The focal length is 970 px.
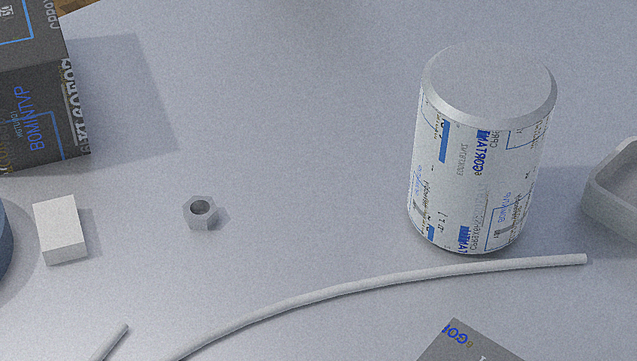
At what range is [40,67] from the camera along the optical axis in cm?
57.6

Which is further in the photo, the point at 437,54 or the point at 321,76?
the point at 321,76

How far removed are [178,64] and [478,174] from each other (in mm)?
269

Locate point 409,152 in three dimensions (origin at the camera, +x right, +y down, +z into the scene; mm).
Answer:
(60, -19, 643)

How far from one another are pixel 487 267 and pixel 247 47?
0.851ft

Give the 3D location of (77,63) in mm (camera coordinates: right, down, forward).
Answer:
(-175, -85, 702)

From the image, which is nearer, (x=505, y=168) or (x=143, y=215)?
(x=505, y=168)

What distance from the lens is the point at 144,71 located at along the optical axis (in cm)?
69.6

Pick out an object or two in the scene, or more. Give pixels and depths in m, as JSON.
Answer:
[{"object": "block", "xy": [59, 230], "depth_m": 0.575}, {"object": "nut", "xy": [200, 206], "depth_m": 0.602}, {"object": "can", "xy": [478, 144], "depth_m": 0.513}]

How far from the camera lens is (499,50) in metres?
0.543

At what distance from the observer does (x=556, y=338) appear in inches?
21.33

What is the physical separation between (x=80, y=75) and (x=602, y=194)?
0.368 m

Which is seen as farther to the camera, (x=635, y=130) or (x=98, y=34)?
(x=98, y=34)

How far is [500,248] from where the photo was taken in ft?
1.905

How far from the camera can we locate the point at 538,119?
51.0cm

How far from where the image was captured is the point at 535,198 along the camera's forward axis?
2.017 ft

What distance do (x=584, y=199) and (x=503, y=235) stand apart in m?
0.068

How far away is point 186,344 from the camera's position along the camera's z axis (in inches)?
20.86
